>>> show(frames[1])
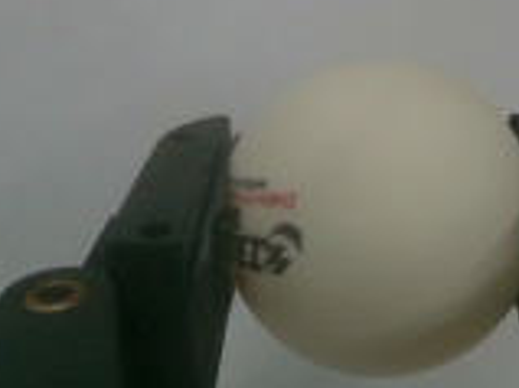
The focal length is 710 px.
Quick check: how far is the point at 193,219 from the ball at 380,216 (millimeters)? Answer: 22
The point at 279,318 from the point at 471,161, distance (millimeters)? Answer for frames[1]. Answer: 30
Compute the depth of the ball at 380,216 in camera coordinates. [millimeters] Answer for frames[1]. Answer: 66
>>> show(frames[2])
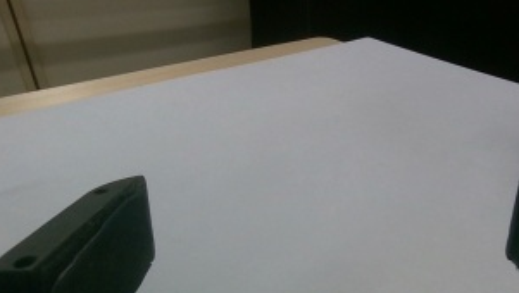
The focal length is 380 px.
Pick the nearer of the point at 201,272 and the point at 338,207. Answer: point at 201,272
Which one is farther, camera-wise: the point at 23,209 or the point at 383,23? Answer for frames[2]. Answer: point at 383,23
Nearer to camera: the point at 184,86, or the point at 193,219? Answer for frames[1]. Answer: point at 193,219
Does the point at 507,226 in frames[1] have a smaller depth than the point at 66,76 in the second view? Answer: yes
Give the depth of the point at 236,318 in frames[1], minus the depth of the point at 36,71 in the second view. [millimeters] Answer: -1211
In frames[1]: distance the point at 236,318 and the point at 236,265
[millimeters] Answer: 72
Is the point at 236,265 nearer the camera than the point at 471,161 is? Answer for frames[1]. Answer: no
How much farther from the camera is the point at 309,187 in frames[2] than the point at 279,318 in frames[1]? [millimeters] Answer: 189
